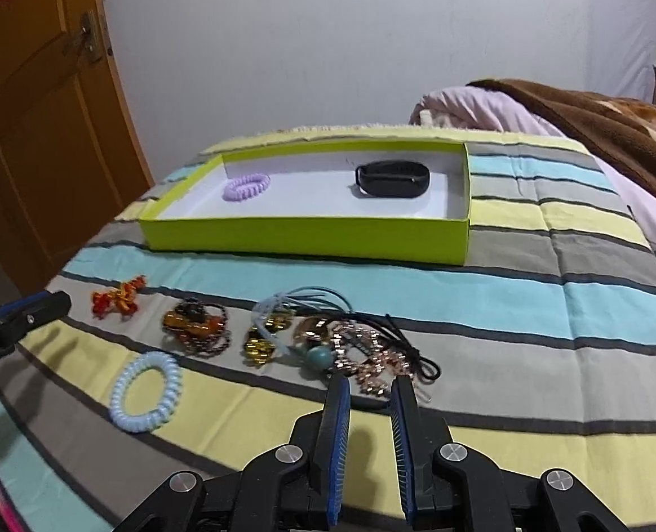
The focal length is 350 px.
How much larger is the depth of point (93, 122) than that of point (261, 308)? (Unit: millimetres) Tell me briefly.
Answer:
About 674mm.
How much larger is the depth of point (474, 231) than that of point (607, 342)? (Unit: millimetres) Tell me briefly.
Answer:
About 98mm.
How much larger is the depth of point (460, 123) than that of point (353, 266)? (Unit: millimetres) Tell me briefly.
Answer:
About 399mm.
